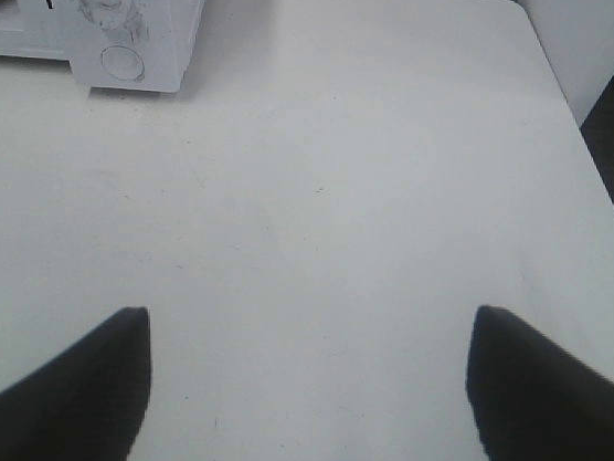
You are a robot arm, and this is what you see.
**How far would I have to move to get from the surface at [124, 390] to the surface at [349, 40] in a straight line in centimeters? Round it. Don't use digits.**
fifty-seven centimetres

**The surface at [171, 115] vs the surface at [57, 221], which is nearer the lens?**
the surface at [57, 221]

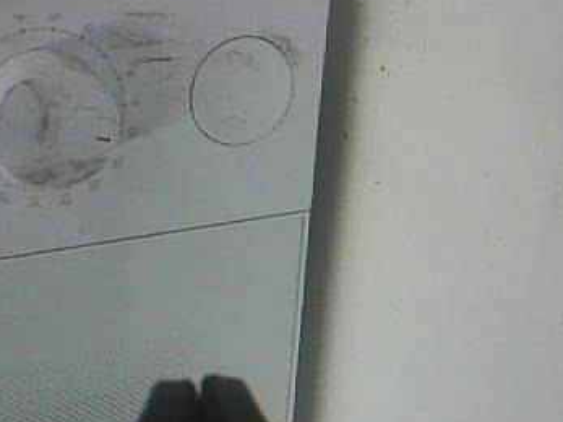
**How far would I have to move to get from the surface at [260, 192] to the surface at [398, 242] in a straight line in centimeters? Round it. Don't use digits.**
five centimetres

**The surface at [260, 192] vs the surface at [482, 184], which is nearer the lens?**
the surface at [482, 184]

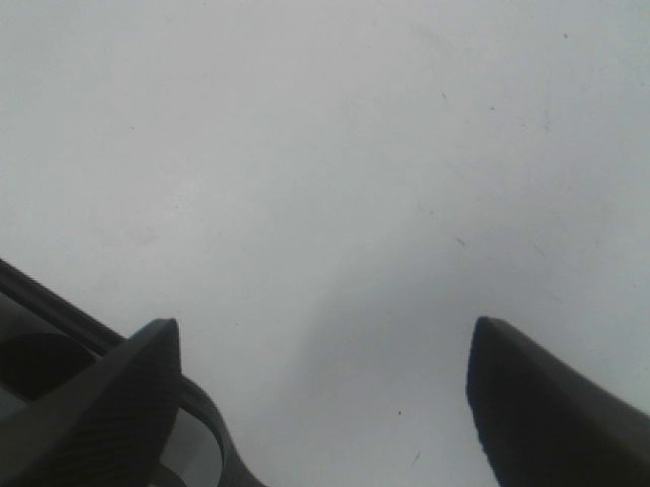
**How far would I have to move to get from the surface at [146, 312] to the surface at [520, 430] in a straight line in centimeters? Round it. Don't use digits.**
twenty-two centimetres

